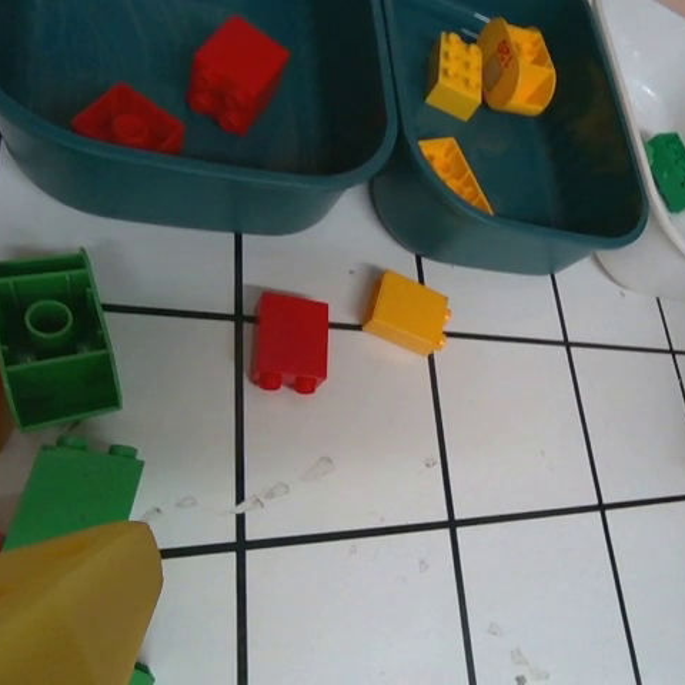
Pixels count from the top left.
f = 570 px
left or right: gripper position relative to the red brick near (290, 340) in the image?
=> Right.
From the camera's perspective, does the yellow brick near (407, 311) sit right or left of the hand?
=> Left.
